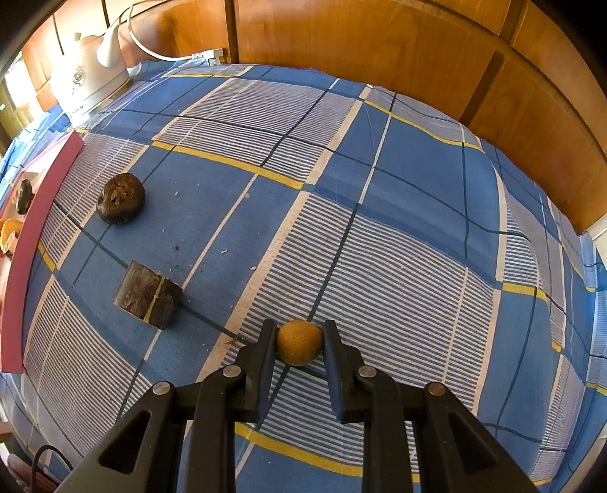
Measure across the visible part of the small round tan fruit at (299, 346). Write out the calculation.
Physical size ≈ 2.3 cm
Edges: (299, 319), (299, 366)
Size in pixels = 366 − 319 = 47 px
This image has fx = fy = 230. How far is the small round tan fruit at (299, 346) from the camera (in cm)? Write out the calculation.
Distance = focal length × physical size / size in pixels = 230 × 2.3 / 47 = 11.3 cm
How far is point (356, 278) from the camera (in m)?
0.14
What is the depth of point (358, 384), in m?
0.07
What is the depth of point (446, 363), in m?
0.12
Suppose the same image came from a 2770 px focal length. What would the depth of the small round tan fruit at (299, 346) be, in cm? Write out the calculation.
Distance = focal length × physical size / size in pixels = 2770 × 2.3 / 47 = 135.6 cm
